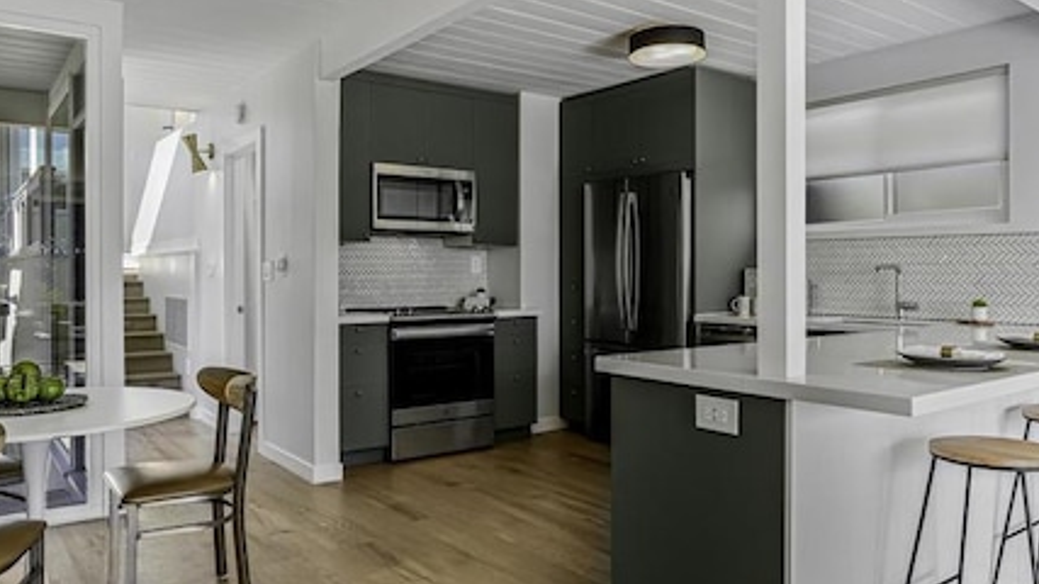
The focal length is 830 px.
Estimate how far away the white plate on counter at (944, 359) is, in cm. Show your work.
Opposite edges: (897, 354), (1006, 360)
Real span ≈ 31.0 cm
Span in the image = √((1006 − 897)² + (360 − 354)²) = 109 px
Distance from the camera = focal length × real span / span in the image = 830 × 31.0 / 109 = 236.1 cm
